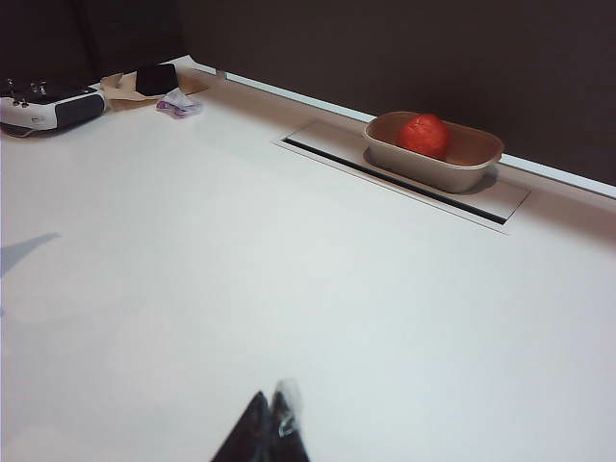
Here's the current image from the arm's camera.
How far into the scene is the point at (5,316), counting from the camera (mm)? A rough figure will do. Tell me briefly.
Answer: The estimated depth of the point at (5,316) from the camera is 436 mm.
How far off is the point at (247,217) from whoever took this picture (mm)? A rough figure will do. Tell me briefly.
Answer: The distance between the lens and the point at (247,217) is 558 mm.
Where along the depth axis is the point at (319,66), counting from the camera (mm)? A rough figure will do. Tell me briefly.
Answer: The point at (319,66) is at a depth of 761 mm.
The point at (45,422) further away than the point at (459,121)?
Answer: no
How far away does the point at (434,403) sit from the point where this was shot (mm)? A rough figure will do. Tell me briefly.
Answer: The z-distance from the camera to the point at (434,403) is 349 mm.
